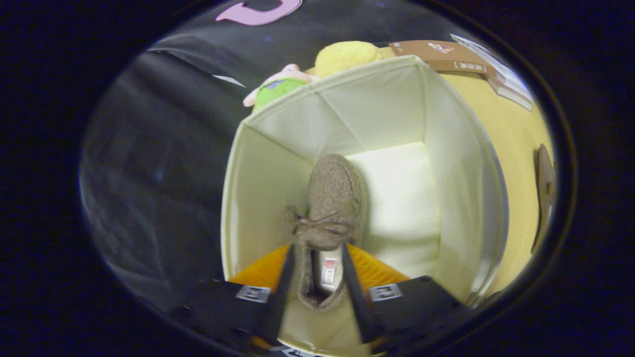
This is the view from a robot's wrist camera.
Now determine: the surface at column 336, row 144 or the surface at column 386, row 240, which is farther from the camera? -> the surface at column 336, row 144
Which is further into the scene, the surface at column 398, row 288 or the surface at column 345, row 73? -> the surface at column 345, row 73
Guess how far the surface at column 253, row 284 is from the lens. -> ~7.5 cm
